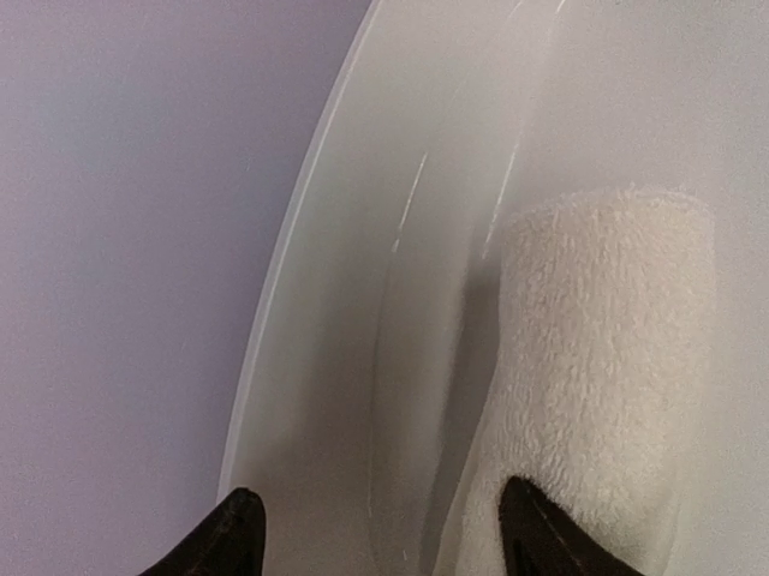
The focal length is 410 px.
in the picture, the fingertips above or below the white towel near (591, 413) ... below
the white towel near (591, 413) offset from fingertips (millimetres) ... right: 45, up: 30 and back: 1
